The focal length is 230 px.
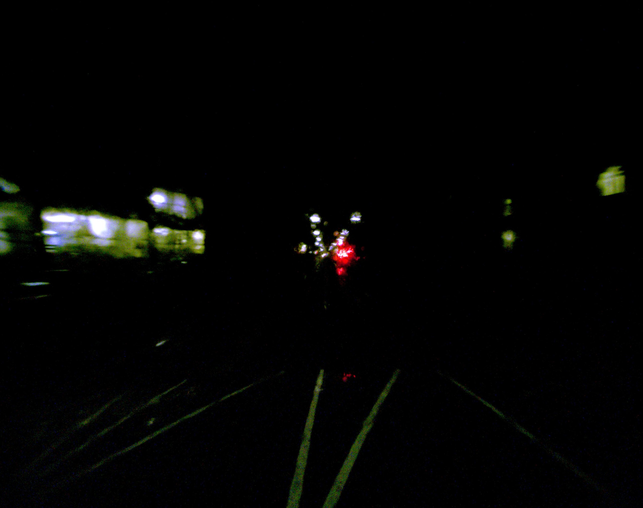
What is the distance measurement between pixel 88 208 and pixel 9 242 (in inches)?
144

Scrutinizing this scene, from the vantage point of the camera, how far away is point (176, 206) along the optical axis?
2173 cm

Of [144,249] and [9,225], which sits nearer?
[9,225]

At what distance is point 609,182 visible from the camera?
16813 millimetres

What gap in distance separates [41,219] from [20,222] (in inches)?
125

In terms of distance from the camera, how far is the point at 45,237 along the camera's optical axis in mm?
10859

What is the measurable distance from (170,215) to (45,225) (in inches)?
421

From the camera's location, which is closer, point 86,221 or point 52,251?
point 52,251

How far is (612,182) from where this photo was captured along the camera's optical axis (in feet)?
50.7

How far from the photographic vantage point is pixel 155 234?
1661 centimetres

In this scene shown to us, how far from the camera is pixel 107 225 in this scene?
693 inches

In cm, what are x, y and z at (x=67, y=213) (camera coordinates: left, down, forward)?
(1436, -243, 1270)

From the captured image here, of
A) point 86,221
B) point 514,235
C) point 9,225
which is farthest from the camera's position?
point 514,235

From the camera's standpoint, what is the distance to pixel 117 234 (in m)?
14.7

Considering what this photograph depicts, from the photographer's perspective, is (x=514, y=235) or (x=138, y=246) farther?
(x=514, y=235)

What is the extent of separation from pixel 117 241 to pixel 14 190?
16.4ft

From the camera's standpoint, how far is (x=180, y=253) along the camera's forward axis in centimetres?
1970

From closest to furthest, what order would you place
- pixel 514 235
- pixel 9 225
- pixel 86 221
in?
pixel 9 225 → pixel 86 221 → pixel 514 235

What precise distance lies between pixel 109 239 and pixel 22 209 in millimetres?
3570

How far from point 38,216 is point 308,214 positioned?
1917cm

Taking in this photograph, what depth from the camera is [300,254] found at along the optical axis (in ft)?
187

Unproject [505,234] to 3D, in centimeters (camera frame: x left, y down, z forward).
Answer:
(-1997, -240, 2471)

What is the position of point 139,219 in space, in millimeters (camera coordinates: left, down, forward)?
(12762, -2599, 15677)
